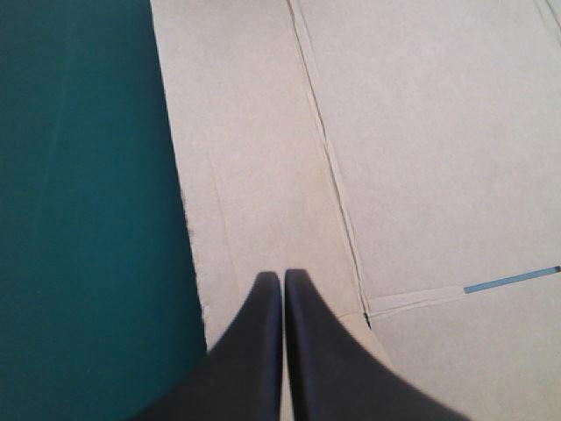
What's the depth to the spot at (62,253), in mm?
About 279 mm
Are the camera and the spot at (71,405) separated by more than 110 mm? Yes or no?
Yes
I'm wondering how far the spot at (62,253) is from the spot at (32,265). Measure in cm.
About 2.0 cm
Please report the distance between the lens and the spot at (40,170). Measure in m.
About 0.294 m
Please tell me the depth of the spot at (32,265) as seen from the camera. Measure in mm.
About 278 mm
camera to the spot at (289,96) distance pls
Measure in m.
About 0.295 m
